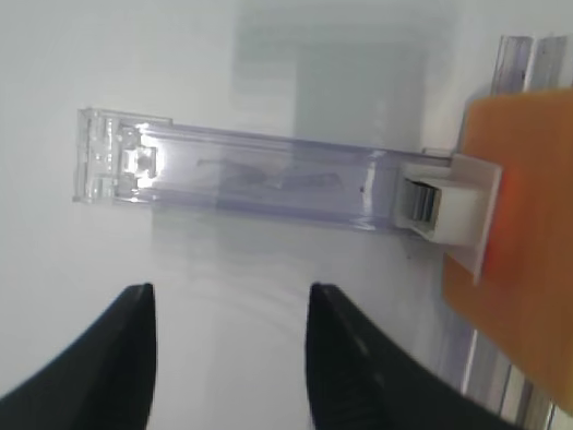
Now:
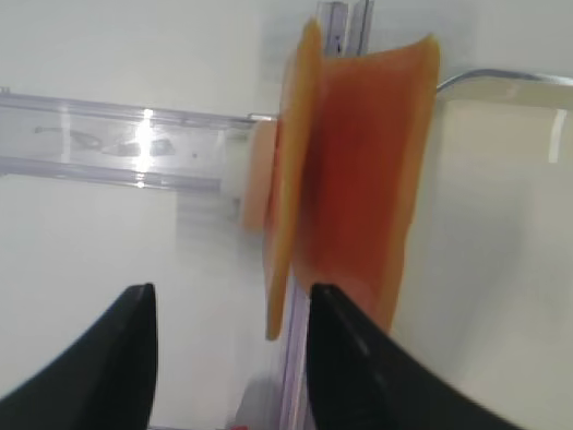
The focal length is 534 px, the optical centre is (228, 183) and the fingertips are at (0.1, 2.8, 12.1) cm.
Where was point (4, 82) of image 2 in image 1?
[166, 113]
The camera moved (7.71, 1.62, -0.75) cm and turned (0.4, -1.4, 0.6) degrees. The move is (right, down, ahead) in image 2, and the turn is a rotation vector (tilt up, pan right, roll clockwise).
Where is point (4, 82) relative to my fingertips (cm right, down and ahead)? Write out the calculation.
Same point in image 1: (166, 113)
Lens distortion: small
With the camera's turn undone = (166, 113) rotated by (-0.4, 1.4, -0.6) degrees = (179, 118)
Disparity in x = 179 - 4 = 175 px
Pixels from centre = 179 - 228 = -49 px
Depth = (focal length * move right - pixels from centre * move ahead) / disparity = (534 * 7.71 - (-49) * (-0.75)) / 175 = (4117.14 - 36.75) / 175 = 4080.39 / 175 = 23.3 cm
Right of the camera = (x - centre x) * depth / focal length = (4 - 228) * 23.3 / 534 = -9.8 cm
Down from the camera = (y - centre y) * depth / focal length = (82 - 183) * 23.3 / 534 = -4.4 cm
Offset = (right, down, depth) - fingertips = (-9.8, -4.4, 23.3) - (0.1, 2.8, 12.1) = (-9.9, -7.2, 11.2) cm
Between the fingers? no
